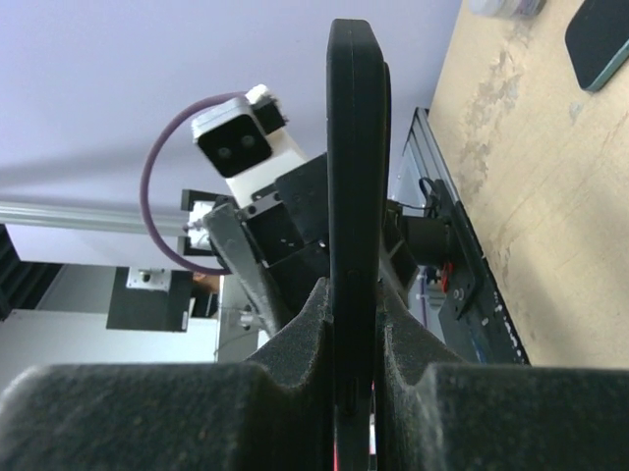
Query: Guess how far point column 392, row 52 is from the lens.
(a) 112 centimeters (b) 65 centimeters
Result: b
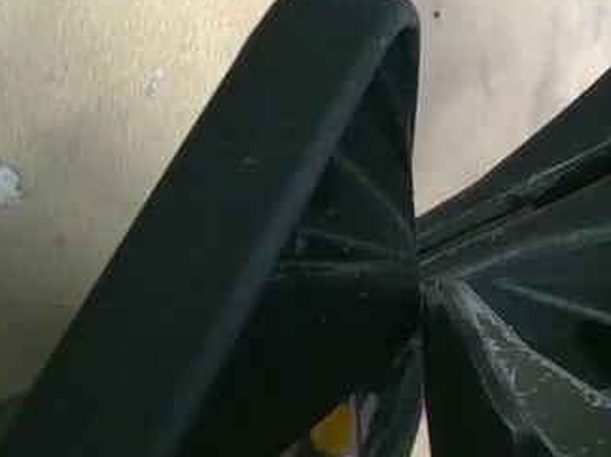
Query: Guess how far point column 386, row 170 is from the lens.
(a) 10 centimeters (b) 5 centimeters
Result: a
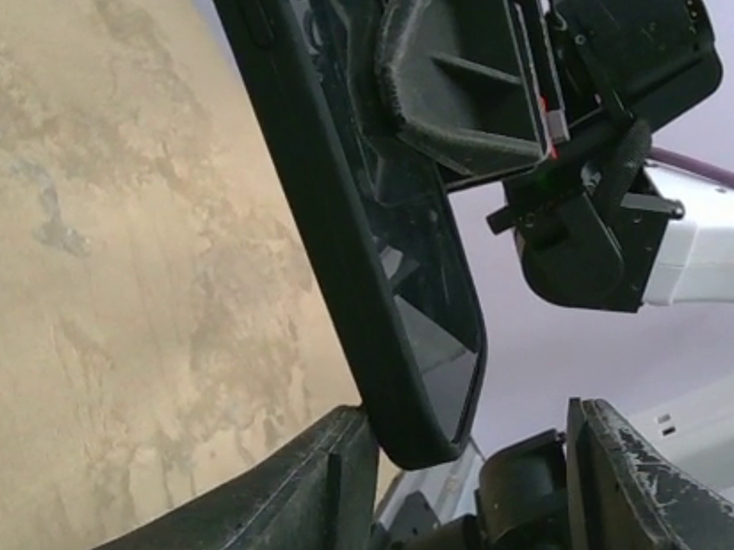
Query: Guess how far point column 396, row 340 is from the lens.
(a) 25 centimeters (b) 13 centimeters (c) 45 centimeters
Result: b
